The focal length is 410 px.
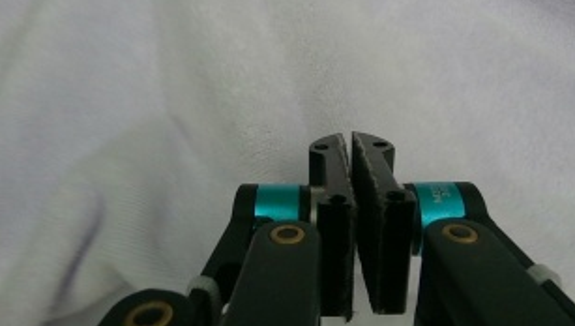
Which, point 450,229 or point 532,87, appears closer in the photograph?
point 450,229

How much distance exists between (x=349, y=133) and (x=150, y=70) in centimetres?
8.7

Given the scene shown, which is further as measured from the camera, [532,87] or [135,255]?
[532,87]

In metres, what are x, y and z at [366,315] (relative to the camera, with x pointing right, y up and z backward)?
(0.024, -0.047, -0.124)

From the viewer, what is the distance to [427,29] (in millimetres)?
174

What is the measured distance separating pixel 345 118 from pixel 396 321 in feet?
0.248

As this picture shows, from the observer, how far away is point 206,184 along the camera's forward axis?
15.2 cm

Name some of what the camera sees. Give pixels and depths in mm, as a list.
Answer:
- towel (191, 51): 175 mm

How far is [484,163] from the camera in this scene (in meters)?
0.152

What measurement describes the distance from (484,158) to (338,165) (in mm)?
82

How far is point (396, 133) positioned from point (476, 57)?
2.07 inches

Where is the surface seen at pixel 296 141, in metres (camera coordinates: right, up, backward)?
(0.004, 0.008, -0.158)

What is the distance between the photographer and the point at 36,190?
0.153m

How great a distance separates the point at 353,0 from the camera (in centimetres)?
18.1

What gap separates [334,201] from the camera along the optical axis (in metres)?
0.085

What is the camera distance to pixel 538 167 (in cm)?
15.1

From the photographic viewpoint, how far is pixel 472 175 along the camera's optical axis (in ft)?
0.494

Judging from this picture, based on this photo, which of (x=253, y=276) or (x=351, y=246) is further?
(x=351, y=246)
